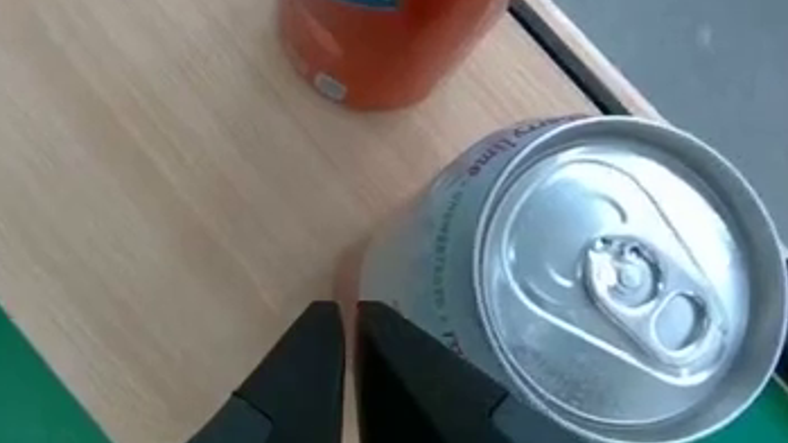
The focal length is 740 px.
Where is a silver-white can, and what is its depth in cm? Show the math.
Location: (579, 256)
Edge pixels: (449, 167), (771, 371)
Size in the image = √((771 − 449)² + (371 − 167)²) = 381 px
Physical size ≈ 7.2 cm
Distance = focal length × physical size / size in the image = 740 × 7.2 / 381 = 14.0 cm
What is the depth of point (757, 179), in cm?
120.6
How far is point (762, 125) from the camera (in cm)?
122.6
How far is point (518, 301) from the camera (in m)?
0.137
